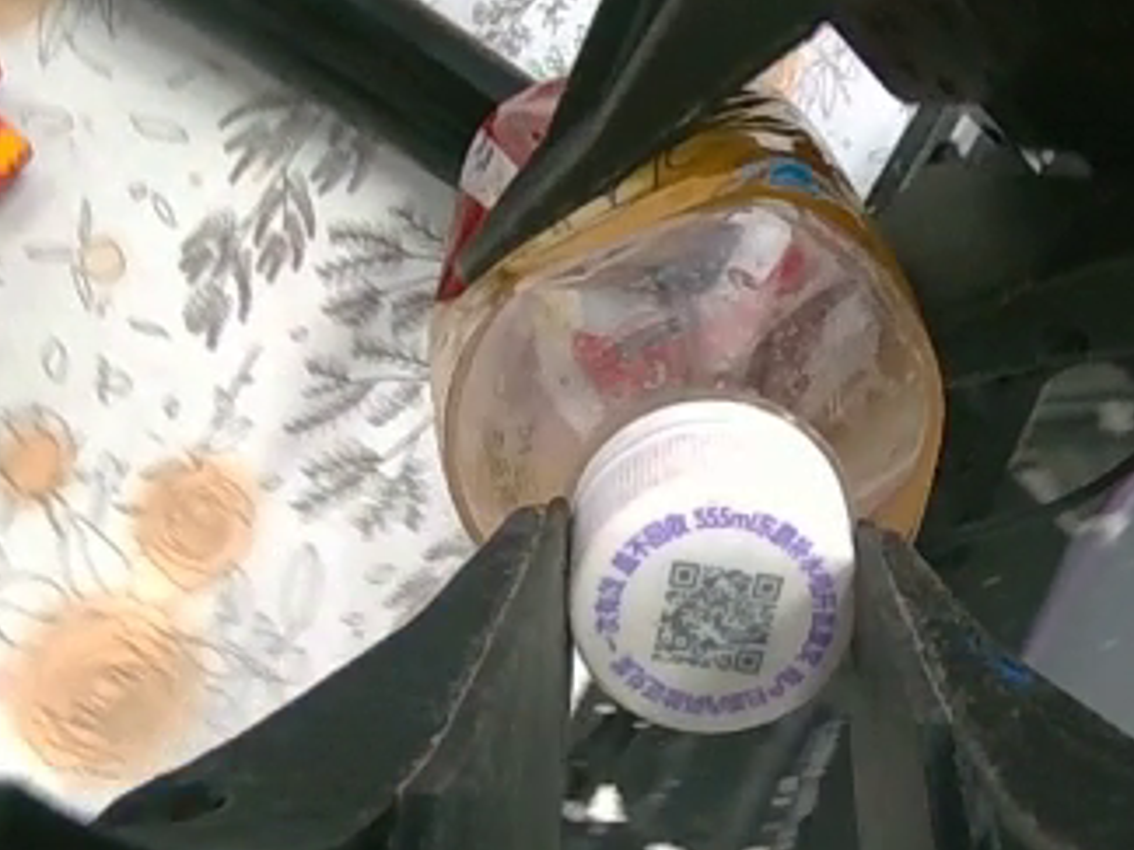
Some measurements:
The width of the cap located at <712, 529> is one inch.
